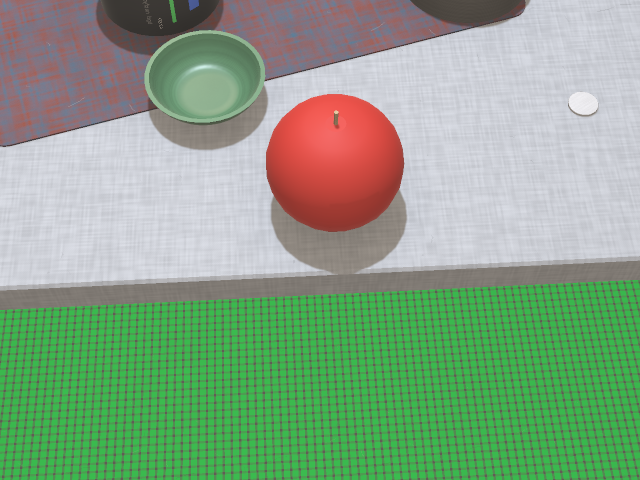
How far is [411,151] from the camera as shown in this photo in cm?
66.8

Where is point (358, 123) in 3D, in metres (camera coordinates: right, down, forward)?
(0.022, -0.067, 0.585)

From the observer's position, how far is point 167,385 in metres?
1.388

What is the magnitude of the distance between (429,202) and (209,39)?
19.0cm

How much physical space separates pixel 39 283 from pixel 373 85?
0.258 metres

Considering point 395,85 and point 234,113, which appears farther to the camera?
point 395,85

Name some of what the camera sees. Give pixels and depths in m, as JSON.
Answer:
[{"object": "coin", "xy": [583, 104], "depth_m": 0.687}]

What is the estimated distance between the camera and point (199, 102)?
26.86 inches

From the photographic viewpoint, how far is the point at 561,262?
0.626 meters

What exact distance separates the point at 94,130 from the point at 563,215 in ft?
1.019

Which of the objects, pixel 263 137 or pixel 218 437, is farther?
pixel 218 437

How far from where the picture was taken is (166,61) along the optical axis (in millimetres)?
688

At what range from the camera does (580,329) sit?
1.435 meters

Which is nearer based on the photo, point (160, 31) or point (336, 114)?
point (336, 114)

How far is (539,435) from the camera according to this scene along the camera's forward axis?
53.23 inches

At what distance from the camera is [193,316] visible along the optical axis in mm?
1443

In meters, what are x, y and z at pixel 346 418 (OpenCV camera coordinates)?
(0.035, 0.239, 1.364)

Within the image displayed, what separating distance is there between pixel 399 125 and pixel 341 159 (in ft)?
0.381
